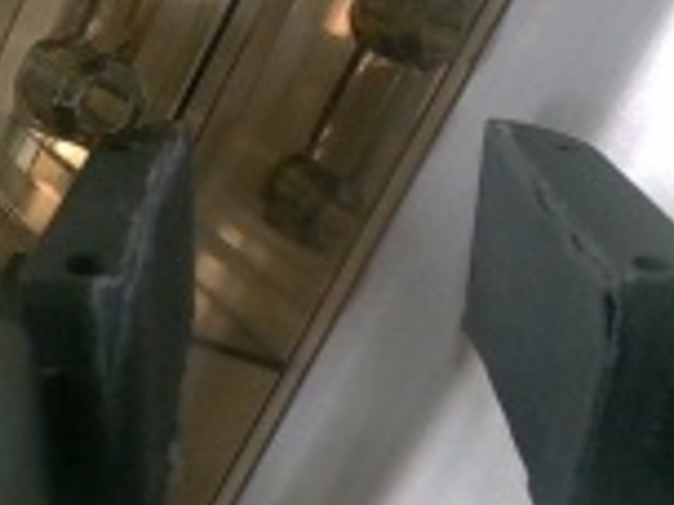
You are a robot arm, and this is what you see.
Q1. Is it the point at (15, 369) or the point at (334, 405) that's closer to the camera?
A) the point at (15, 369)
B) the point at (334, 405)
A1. A

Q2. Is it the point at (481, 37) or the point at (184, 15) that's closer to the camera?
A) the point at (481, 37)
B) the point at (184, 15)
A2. B

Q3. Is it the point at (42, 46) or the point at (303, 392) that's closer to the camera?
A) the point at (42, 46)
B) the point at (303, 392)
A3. A

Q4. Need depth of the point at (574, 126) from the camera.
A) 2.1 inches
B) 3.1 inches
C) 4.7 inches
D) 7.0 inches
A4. C

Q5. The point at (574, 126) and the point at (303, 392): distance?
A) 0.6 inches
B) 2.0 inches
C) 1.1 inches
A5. B

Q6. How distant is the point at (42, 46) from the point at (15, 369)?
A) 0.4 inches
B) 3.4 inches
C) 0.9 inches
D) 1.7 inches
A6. D

